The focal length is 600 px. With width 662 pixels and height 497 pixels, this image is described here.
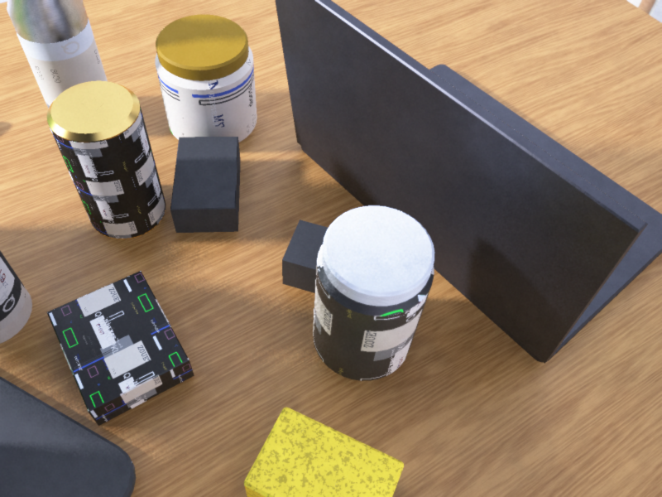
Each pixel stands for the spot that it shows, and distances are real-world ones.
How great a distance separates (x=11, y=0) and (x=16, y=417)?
0.33m

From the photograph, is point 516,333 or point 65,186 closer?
point 516,333

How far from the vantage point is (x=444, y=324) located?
484mm

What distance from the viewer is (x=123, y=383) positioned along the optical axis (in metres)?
0.41

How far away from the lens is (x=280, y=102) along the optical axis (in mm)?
634

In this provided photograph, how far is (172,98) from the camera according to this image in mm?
541

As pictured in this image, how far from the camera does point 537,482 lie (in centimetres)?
41.4

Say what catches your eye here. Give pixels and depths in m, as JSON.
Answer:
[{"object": "box", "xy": [206, 185], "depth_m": 0.516}, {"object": "can", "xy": [108, 157], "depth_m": 0.437}, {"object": "jar", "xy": [207, 77], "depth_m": 0.516}]

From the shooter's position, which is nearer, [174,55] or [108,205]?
[108,205]

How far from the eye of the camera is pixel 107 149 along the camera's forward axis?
0.43 meters

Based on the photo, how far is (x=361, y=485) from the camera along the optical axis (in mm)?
370

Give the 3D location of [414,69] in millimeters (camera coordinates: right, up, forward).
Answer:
(51, 110, 366)

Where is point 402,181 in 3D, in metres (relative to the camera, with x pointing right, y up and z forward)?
(0.056, 0.052, 0.463)

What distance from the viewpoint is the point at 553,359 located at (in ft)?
1.54

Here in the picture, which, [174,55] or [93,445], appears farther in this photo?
[174,55]

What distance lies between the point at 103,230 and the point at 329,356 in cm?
22.6

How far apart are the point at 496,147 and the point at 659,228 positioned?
0.932 feet

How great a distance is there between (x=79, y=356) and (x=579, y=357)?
1.244ft
